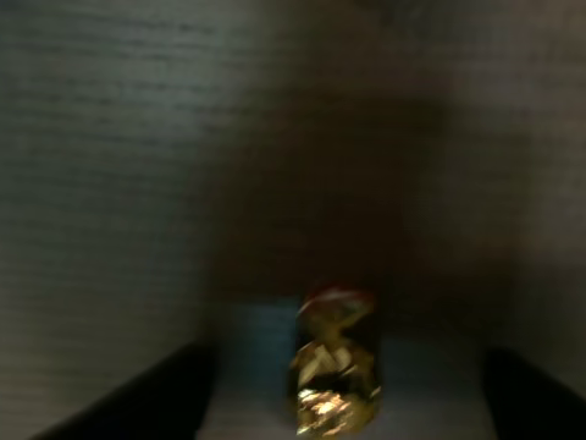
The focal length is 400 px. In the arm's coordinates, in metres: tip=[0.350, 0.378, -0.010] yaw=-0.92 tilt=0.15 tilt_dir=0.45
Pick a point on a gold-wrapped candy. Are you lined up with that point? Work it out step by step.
Gold-wrapped candy: at (336, 362)
Where the gripper would land: (353, 346)
Error right in the picture: about -0.004 m
Error up in the picture: about 0.005 m (measured in the arm's xy plane; from this camera angle, the point appears below the landing spot)
Picture right, in the arm's axes = (cos(yaw), sin(yaw)) = (cos(-0.92), sin(-0.92)) = (0.606, -0.796)
Picture up, in the arm's axes = (-sin(yaw), cos(yaw)) = (0.796, 0.606)
Move = error right * picture right + error up * picture up = -0.004 * (0.606, -0.796) + 0.005 * (0.796, 0.606) = (0.002, 0.006) m
Target = tip + move = (0.350, 0.378) + (0.002, 0.006) = (0.352, 0.384) m
Distance to move = sqrt(0.002^2 + 0.006^2) = 0.006 m
Lined up (within 0.02 m)? 0.006 < 0.02, so yes
